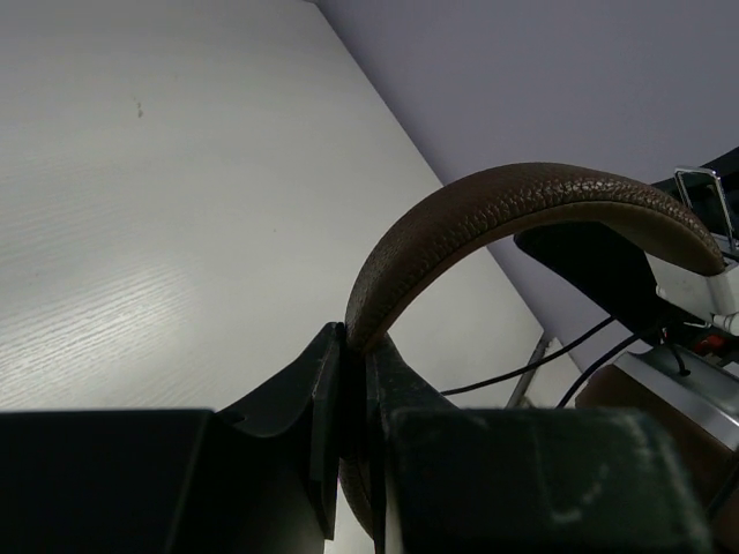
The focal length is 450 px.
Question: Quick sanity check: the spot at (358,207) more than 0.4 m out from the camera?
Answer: yes

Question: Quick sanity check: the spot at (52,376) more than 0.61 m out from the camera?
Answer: no

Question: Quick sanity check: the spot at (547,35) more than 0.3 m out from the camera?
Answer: yes

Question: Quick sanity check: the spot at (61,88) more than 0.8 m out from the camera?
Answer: no

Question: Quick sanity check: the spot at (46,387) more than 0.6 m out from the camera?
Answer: no

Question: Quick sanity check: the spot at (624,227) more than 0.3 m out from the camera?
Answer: no

